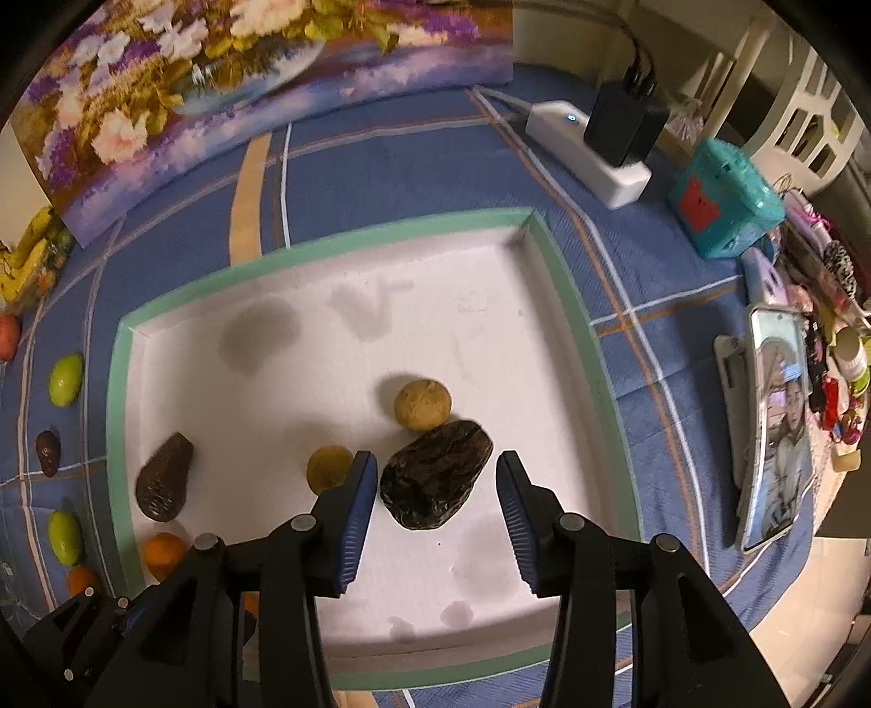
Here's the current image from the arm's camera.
1. If the photo is flipped horizontally, on which side of the dark wrinkled fruit at <428, 480> would the orange at <173, 551> appear: left or right?
right
2. In a swap of the orange at <173, 551> and the dark wrinkled fruit at <428, 480>, is the orange at <173, 551>'s trip across the image toward the left or right?
right
